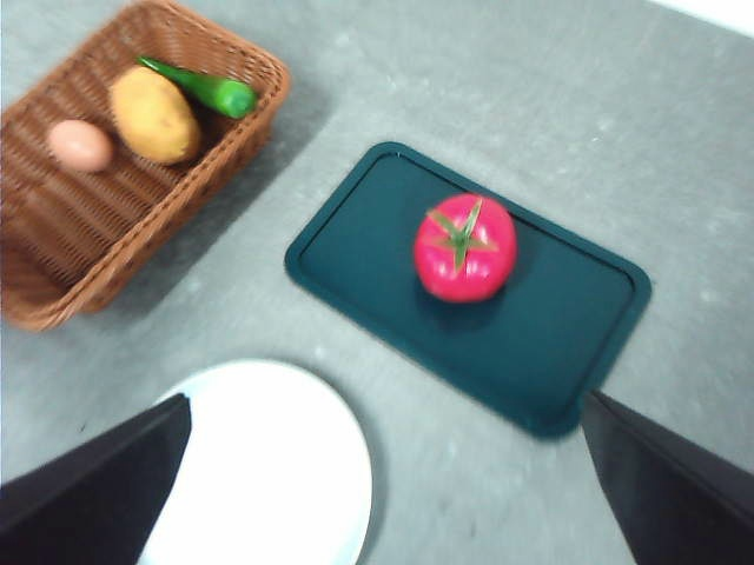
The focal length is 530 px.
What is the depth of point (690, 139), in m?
0.471
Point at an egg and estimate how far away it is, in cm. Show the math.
Location: (80, 145)
Opposite edges: (74, 169), (84, 122)
Span in the image = sqrt((84 - 74)^2 + (169 - 122)^2) = 48 px
Real span ≈ 4.1 cm
Depth = focal length * real span / span in the image = 530 * 4.1 / 48 = 45.3 cm
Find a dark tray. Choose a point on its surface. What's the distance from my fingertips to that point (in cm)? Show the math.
Where the fingertips would meet: pixel (390, 408), depth ≈ 12.3 cm
Dark tray: pixel (554, 341), depth ≈ 40.5 cm
Ahead = object depth - fingertip depth = 40.5 - 12.3 = 28.2 cm
Right of the fingertips ≈ 12.7 cm
Down from the fingertips ≈ 1.7 cm
Straight-line distance = sqrt(ahead^2 + right^2 + down^2) = sqrt(28.2^2 + 12.7^2 + 1.7^2) = 31.0 cm
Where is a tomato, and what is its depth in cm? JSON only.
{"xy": [464, 247], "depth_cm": 37.1}
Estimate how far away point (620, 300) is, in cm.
41.5
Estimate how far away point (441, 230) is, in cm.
37.8
